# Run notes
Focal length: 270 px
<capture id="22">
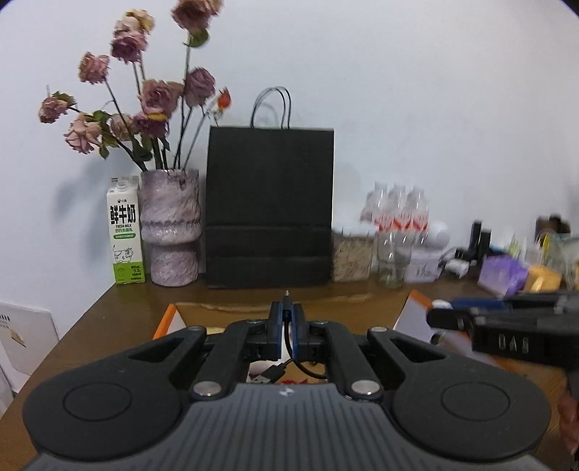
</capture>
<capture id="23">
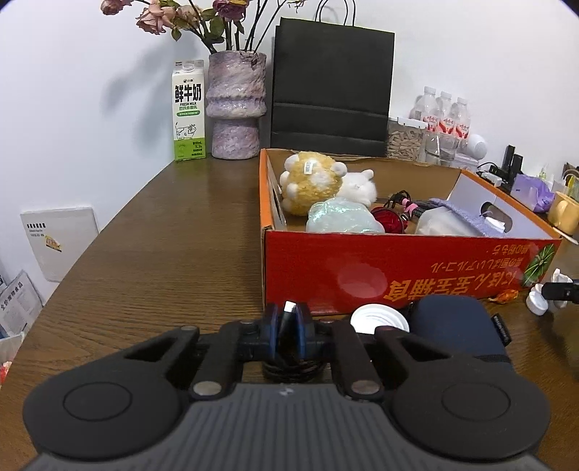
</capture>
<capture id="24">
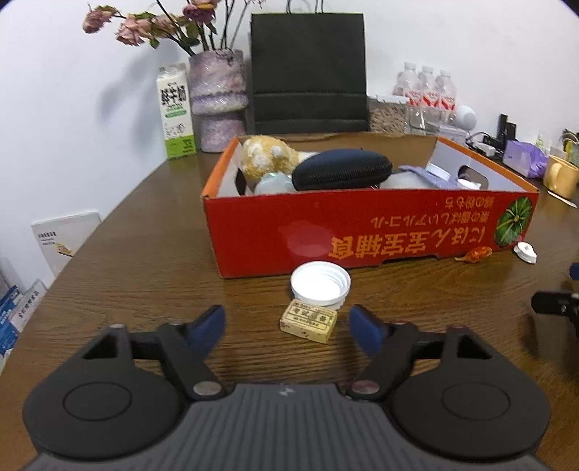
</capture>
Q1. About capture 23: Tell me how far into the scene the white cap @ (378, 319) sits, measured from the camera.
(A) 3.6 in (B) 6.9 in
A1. (B)

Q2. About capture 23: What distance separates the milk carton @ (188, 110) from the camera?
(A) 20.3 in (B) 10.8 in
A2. (A)

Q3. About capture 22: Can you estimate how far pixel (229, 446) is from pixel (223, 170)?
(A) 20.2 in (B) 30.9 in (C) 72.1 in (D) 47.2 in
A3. (A)

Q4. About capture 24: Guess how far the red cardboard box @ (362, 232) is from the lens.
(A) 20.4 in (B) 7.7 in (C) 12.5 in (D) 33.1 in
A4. (B)

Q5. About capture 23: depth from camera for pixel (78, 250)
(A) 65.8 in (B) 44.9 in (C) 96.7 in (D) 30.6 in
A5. (D)

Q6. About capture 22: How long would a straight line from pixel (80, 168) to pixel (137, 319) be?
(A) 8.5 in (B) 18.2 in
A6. (B)

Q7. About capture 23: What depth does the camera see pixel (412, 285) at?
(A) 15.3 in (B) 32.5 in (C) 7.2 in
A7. (C)

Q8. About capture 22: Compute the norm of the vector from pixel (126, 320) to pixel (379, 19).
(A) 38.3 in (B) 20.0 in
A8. (A)

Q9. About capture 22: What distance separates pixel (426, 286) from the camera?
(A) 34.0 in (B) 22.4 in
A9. (B)

